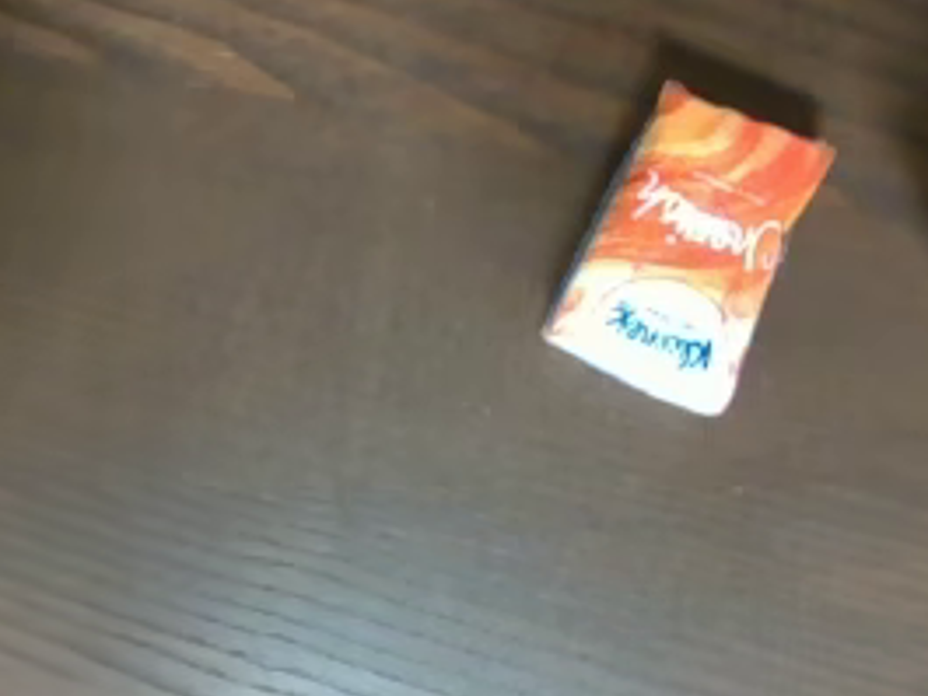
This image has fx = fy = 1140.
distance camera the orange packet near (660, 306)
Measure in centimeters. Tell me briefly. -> Close to 28.9 centimetres.
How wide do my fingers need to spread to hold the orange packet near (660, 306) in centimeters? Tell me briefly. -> Around 4.6 centimetres across.
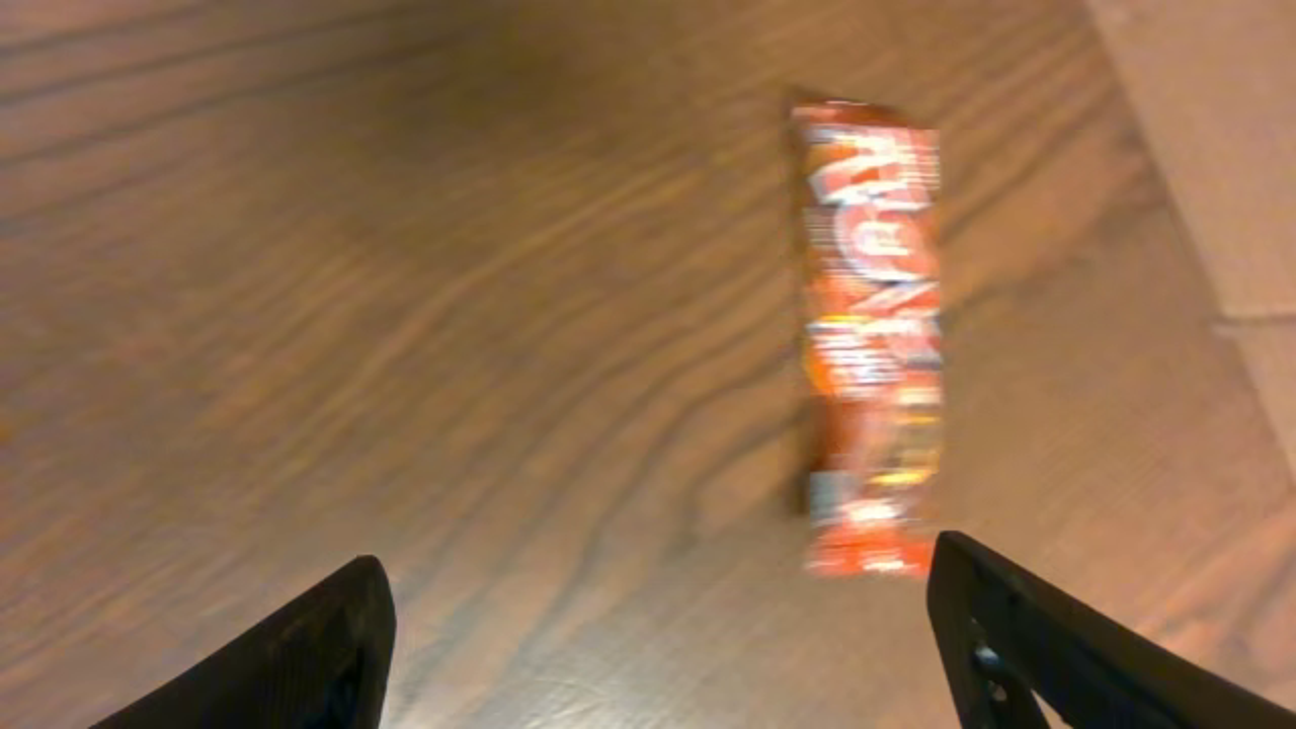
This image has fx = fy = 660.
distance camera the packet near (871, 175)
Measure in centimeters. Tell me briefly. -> Close to 26.2 centimetres.
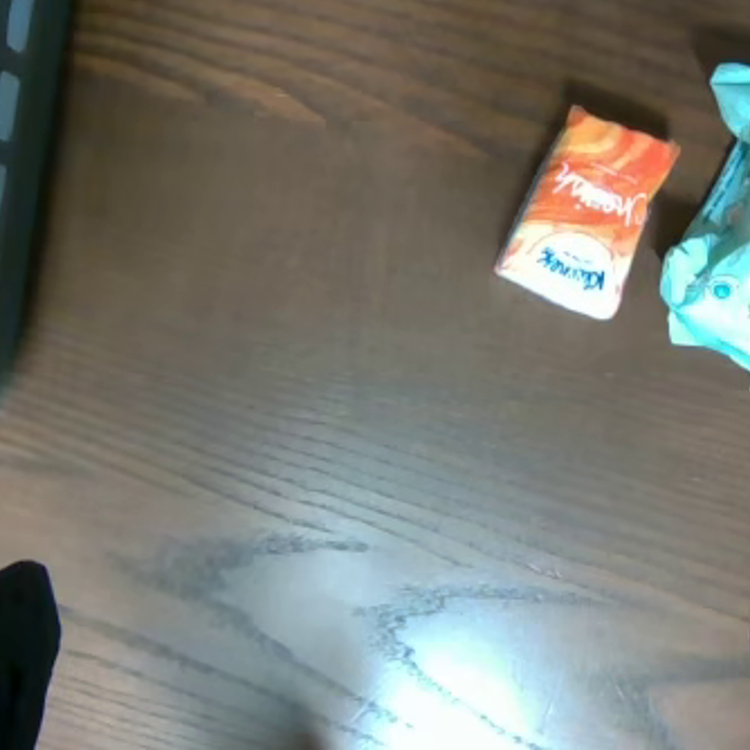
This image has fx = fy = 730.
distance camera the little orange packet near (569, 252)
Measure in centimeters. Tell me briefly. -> Close to 28.6 centimetres.
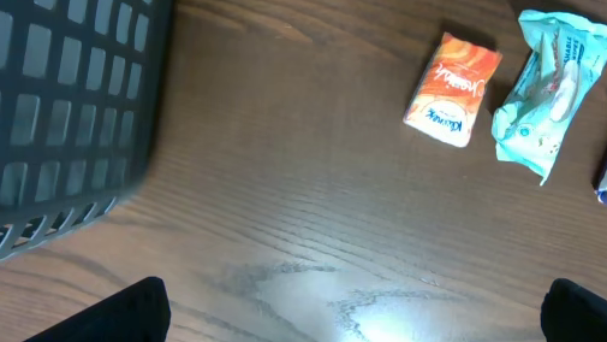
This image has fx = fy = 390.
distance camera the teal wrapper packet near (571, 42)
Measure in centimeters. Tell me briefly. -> Close to 27.1 centimetres.
